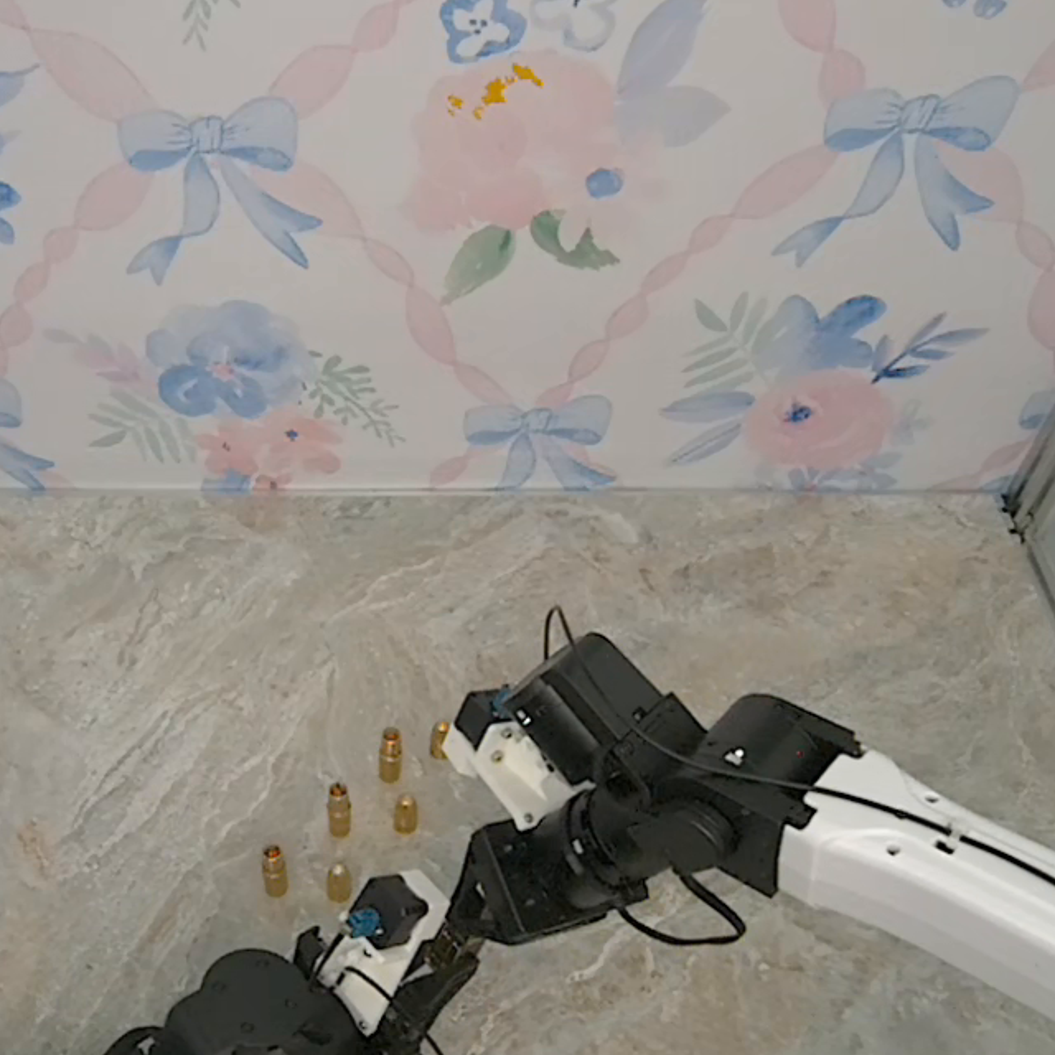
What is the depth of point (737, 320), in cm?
111.8
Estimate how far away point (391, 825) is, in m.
1.001
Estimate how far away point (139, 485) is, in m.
1.253
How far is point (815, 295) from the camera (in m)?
1.095
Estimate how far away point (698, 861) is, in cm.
56.9
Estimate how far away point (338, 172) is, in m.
1.002
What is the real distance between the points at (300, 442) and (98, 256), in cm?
26.8
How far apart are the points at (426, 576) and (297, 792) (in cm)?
26.5
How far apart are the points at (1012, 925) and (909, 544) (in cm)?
79.4
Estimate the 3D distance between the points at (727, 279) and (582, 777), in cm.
61.7
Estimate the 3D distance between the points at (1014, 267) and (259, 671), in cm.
74.5
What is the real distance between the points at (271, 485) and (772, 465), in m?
0.511
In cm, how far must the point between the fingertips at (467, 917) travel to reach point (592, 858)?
14.7
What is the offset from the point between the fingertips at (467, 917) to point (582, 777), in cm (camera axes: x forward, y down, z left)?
-14.2, -10.6, -4.8
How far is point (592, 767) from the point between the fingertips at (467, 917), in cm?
21.3
